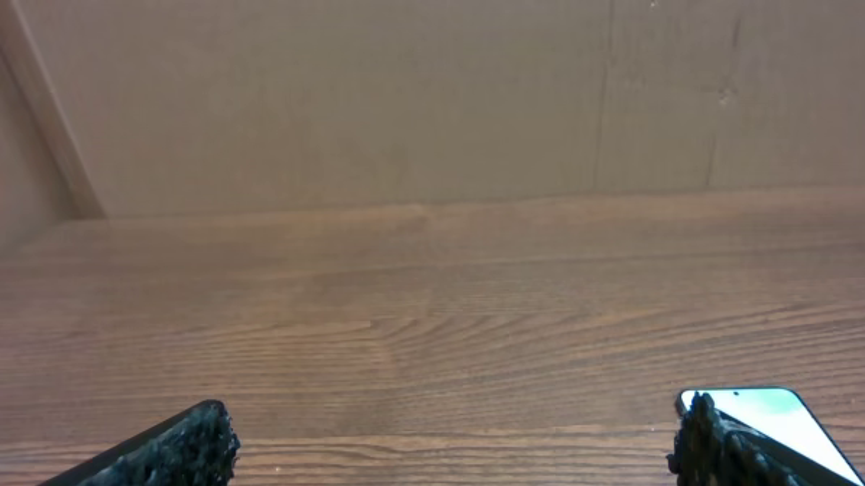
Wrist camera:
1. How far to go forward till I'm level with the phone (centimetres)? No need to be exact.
~15 centimeters.
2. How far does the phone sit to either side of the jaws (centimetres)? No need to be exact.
19 centimeters right.
